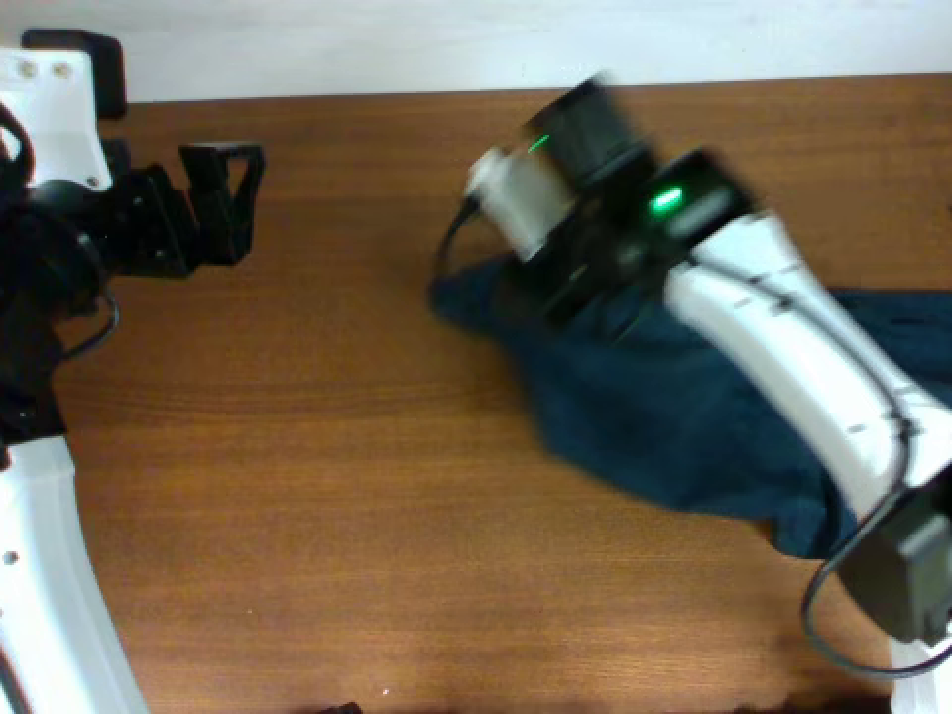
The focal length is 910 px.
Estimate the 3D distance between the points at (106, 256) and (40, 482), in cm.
15.2
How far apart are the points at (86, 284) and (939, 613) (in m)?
0.490
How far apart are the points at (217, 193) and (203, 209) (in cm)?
1.5
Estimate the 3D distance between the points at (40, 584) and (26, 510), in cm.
3.0
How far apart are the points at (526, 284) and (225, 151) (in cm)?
22.4
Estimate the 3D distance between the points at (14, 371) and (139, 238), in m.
0.149
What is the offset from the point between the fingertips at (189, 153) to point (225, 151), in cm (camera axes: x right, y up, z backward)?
5.1, -1.4, 6.8
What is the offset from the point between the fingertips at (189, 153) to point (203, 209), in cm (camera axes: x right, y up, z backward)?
4.2, -4.8, 7.4
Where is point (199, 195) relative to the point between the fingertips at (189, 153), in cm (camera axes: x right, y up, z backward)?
4.2, -4.1, 8.0
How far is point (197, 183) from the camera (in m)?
0.504
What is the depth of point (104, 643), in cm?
39.2
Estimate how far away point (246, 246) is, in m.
0.527
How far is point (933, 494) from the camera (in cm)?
52.8
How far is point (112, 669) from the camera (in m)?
0.391
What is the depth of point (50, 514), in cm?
37.9
